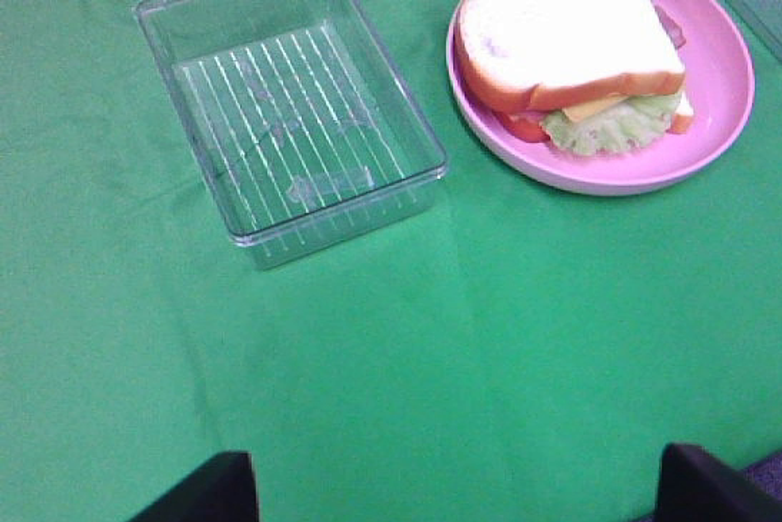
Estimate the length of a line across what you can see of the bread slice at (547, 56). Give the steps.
True size ≈ 13.9 cm
Edges: (456, 56), (678, 56)
Size in pixels = 678 - 456 = 222 px
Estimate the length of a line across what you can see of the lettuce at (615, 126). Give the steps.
True size ≈ 8.5 cm
Edges: (552, 138), (673, 116)
Size in pixels = sqrt((673 - 552)^2 + (138 - 116)^2) = 123 px
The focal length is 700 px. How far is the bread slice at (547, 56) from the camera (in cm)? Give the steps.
Depth = focal length * true size / size in pixels = 700 * 13.9 / 222 = 43.8 cm
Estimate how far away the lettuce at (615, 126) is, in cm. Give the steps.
Depth = focal length * true size / size in pixels = 700 * 8.5 / 123 = 48.4 cm
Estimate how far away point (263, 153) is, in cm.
45.9
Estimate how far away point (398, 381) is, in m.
0.407
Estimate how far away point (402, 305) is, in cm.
42.7
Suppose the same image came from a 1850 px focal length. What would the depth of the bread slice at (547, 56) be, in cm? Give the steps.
Depth = focal length * true size / size in pixels = 1850 * 13.9 / 222 = 115.8 cm
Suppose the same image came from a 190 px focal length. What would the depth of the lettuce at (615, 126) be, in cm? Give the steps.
Depth = focal length * true size / size in pixels = 190 * 8.5 / 123 = 13.1 cm
